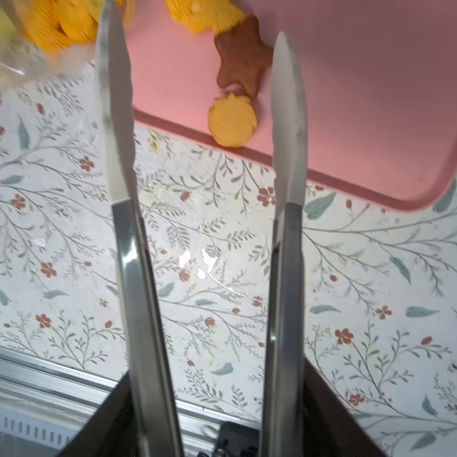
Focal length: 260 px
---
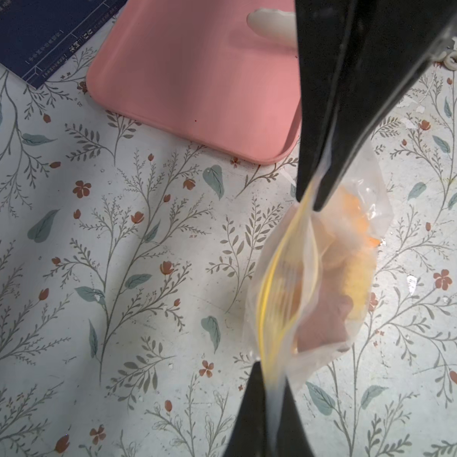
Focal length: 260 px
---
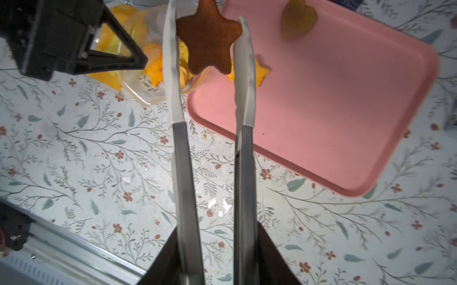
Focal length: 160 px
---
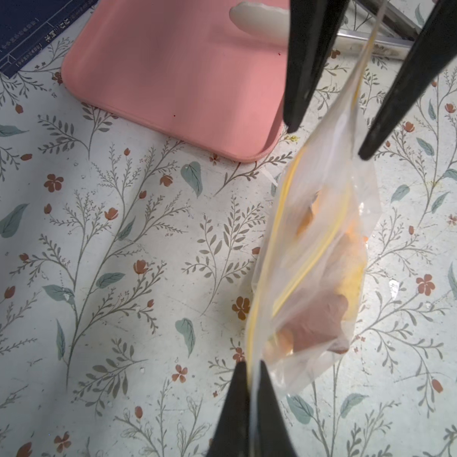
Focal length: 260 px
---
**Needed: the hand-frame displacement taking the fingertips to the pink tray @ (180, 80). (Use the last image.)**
7.0 centimetres to the left / 9.7 centimetres up / 23.7 centimetres forward

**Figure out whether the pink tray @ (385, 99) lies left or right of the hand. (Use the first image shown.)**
Right

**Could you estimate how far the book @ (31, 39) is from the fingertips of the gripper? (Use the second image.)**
Approximately 37.8 centimetres

